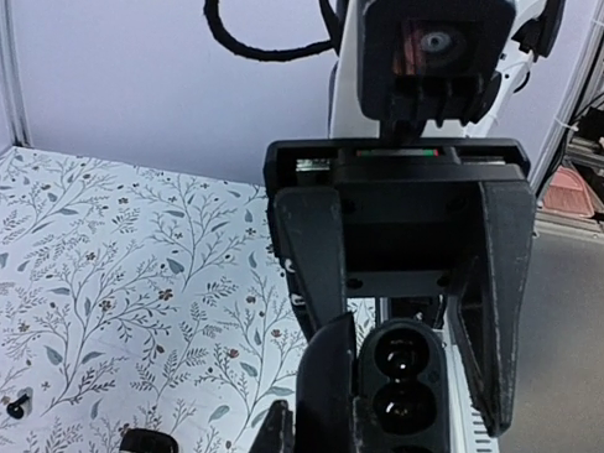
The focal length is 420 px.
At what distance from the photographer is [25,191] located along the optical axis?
0.599 meters

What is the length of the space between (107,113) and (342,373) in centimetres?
75.0

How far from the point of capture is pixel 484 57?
0.097 m

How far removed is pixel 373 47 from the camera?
0.097 m

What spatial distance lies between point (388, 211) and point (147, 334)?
381 mm

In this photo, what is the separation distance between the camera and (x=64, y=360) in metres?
0.393

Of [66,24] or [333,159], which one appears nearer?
[333,159]

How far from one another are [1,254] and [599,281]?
93.9cm

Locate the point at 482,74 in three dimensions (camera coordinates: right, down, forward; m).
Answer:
(0.050, -0.041, 0.104)

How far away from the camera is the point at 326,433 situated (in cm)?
7.8

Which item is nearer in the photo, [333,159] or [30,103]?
[333,159]

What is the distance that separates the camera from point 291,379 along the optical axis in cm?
42.7

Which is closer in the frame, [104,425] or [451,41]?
[451,41]

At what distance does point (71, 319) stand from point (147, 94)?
41.3 cm

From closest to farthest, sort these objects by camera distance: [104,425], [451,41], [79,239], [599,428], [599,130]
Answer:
[451,41] < [104,425] < [599,428] < [79,239] < [599,130]

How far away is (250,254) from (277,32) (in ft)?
1.086

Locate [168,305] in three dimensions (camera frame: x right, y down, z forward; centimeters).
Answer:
(-15.7, 9.4, 47.8)

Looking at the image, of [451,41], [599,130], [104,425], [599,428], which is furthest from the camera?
[599,130]

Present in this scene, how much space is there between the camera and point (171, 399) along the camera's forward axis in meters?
0.386

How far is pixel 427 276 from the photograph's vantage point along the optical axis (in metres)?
0.168

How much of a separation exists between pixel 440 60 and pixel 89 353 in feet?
1.463

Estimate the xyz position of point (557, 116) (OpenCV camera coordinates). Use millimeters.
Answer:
(429, -180, 603)

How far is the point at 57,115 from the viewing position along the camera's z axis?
2.351 feet
